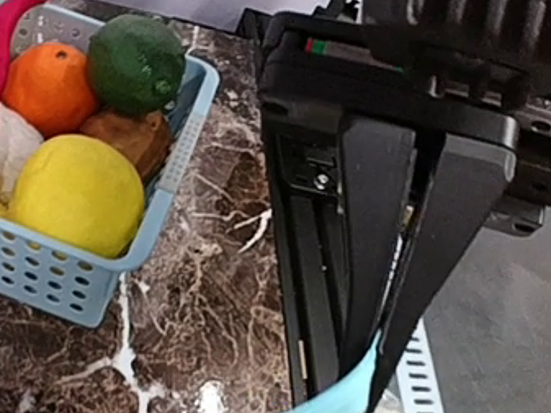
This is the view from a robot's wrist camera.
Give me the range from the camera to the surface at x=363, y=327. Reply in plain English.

The camera sees the surface at x=363, y=327 at a depth of 14.1 centimetres.

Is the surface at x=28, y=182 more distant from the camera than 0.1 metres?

Yes

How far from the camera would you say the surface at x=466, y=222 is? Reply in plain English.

The camera sees the surface at x=466, y=222 at a depth of 13.6 centimetres.

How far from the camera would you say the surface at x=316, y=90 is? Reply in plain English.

Relative to the camera, the surface at x=316, y=90 sits at a depth of 14.4 centimetres.

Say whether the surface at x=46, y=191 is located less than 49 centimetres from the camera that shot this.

Yes

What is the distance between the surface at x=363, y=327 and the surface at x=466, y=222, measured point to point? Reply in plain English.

A straight line from the surface at x=363, y=327 to the surface at x=466, y=222 would be 3.8 centimetres long.

